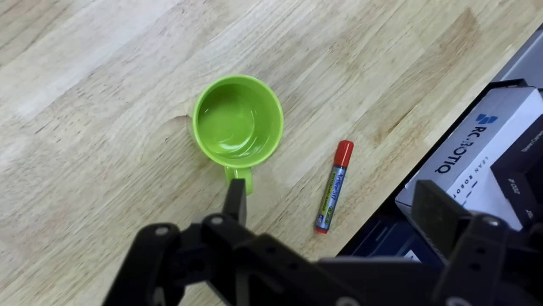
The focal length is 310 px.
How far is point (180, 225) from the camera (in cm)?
37.0
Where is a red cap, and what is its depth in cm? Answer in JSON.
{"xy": [343, 153], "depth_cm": 41.8}
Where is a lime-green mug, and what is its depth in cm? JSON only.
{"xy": [238, 120], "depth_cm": 37.4}
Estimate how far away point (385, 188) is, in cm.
46.6
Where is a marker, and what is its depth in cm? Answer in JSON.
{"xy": [332, 186], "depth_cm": 41.4}
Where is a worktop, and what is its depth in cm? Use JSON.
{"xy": [106, 170], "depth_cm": 34.0}
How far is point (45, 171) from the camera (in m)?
0.32
